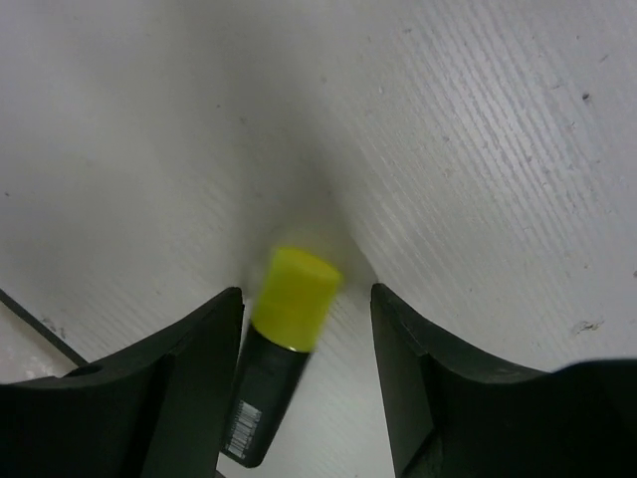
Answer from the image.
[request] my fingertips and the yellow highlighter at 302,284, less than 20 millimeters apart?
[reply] yes
